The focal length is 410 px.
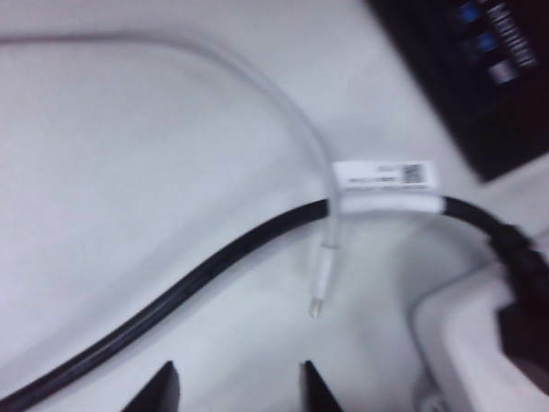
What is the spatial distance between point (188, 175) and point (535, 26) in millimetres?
175

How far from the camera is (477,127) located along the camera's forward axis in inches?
7.16

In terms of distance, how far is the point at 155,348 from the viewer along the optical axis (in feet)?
0.48

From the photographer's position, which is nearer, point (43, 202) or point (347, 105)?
point (43, 202)

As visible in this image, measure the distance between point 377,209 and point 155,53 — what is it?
0.340 feet

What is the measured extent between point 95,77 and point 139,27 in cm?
2.6

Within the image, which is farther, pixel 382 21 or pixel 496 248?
pixel 382 21

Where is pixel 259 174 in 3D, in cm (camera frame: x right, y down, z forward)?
(-0.6, -1.2, 16.4)

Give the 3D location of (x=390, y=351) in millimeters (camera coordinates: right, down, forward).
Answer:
(46, 57, 164)

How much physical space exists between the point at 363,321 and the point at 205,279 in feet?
0.22

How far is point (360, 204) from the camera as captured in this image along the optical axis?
0.478 ft

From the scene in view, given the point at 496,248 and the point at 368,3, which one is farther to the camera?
the point at 368,3

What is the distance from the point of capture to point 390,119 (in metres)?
0.18

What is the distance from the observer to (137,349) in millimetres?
147

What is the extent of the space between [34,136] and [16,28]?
0.04 metres

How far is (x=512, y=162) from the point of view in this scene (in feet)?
0.60

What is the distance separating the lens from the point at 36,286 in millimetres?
143

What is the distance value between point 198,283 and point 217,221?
0.03m

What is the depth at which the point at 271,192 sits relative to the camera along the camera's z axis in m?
0.16

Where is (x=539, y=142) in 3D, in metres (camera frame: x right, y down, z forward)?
(0.120, -0.029, 0.187)

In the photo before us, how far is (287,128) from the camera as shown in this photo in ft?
0.55
